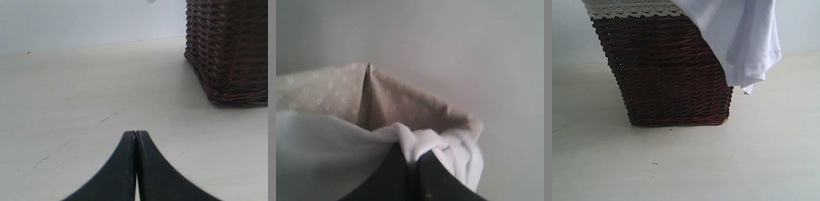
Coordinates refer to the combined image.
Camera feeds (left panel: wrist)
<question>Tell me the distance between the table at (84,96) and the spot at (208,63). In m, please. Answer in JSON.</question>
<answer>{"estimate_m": 0.266}</answer>
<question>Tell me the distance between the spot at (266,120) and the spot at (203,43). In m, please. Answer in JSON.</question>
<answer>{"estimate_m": 0.182}</answer>
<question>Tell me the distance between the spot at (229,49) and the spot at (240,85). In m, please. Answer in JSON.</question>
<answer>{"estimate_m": 0.073}</answer>
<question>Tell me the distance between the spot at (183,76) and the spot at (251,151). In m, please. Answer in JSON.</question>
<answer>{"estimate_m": 0.227}</answer>
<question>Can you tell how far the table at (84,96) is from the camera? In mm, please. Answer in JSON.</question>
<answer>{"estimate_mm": 446}</answer>
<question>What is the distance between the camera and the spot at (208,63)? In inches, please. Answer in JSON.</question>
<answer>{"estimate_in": 16.2}</answer>
